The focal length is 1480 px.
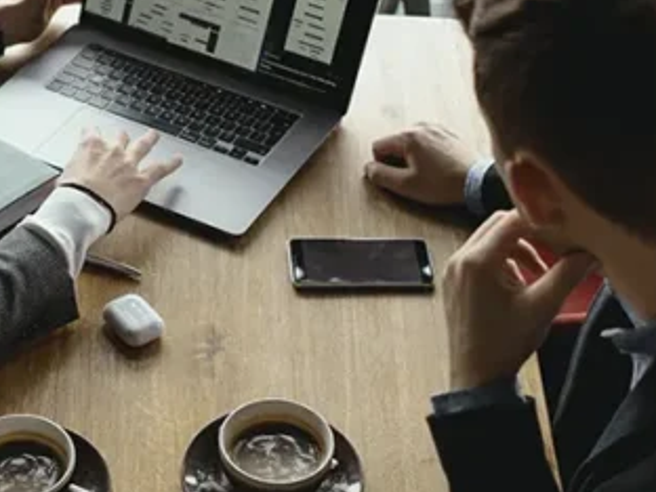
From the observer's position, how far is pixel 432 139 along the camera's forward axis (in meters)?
1.72

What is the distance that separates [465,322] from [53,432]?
0.38 meters

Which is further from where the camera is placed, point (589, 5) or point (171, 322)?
point (171, 322)

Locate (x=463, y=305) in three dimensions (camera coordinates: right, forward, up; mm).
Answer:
(118, 1337, -53)

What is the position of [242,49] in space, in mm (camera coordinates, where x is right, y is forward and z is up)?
(-105, 1815, 242)

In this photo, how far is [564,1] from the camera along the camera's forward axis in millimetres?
1085

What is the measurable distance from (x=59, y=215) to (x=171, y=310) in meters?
0.15

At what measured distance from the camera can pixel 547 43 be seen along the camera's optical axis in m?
1.09

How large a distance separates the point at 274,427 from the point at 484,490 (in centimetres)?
23

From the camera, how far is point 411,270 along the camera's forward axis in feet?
5.30

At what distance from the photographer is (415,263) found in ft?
5.33

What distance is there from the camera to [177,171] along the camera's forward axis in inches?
66.8

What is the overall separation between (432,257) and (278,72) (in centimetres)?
33

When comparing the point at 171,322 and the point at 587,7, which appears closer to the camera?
the point at 587,7

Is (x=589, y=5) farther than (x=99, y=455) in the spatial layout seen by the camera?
No

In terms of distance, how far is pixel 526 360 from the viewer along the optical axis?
143cm

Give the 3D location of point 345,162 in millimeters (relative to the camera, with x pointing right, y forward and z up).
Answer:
(19, 1768, 99)

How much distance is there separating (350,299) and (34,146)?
0.44 m

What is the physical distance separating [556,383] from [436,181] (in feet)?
1.13

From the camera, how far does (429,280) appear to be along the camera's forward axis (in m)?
1.61

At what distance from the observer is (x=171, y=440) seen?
140cm
